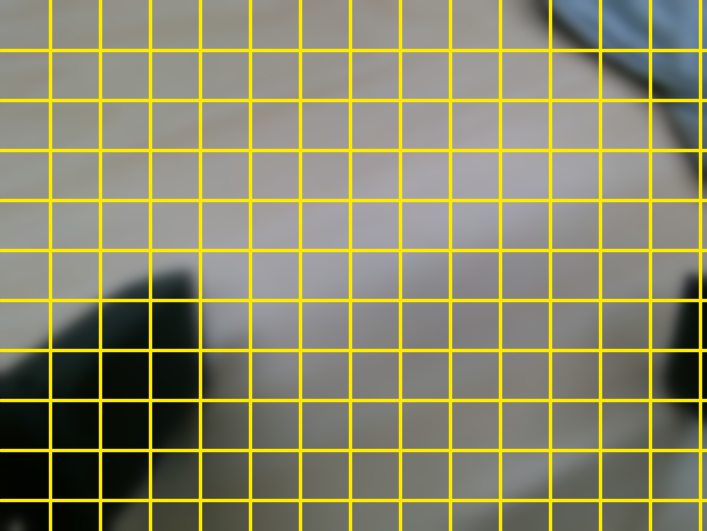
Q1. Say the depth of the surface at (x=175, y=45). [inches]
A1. 5.7

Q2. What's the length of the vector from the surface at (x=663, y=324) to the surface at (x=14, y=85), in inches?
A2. 7.0

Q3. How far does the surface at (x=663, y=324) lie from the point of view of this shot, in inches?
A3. 3.8

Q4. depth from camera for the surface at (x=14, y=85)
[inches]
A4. 5.5

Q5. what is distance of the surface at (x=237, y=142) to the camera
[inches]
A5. 4.9

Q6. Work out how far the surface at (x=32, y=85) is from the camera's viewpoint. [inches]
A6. 5.5

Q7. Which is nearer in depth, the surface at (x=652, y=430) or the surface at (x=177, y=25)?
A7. surface at (x=652, y=430)

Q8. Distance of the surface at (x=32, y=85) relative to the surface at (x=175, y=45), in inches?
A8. 1.6

